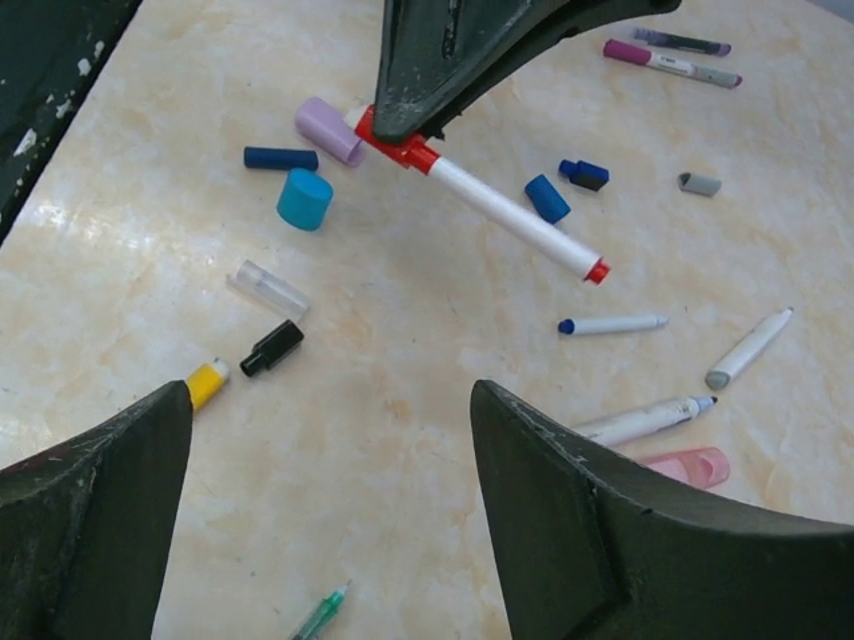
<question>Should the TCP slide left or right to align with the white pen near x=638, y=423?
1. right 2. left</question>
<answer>1</answer>
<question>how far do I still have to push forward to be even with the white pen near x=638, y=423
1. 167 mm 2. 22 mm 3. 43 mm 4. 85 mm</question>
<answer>4</answer>
